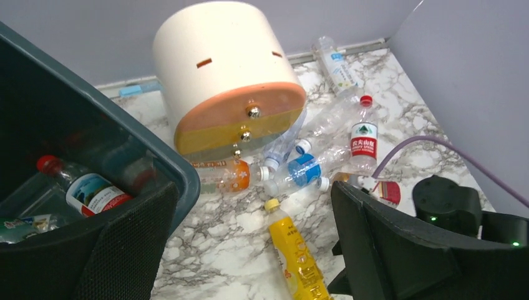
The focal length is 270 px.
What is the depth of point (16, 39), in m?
0.208
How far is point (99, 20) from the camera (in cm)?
44.1
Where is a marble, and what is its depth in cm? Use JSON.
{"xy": [219, 265], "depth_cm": 50.2}
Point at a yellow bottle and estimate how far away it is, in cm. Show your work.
Position in the image: (302, 273)
Endpoints: (279, 259), (306, 247)
Apparent span = √((306 − 279)² + (259 − 247)²) = 30 px
True span ≈ 5.5 cm
Depth = focal length × true span ÷ apparent span = 270 × 5.5 ÷ 30 = 49.5 cm
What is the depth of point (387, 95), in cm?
80.0
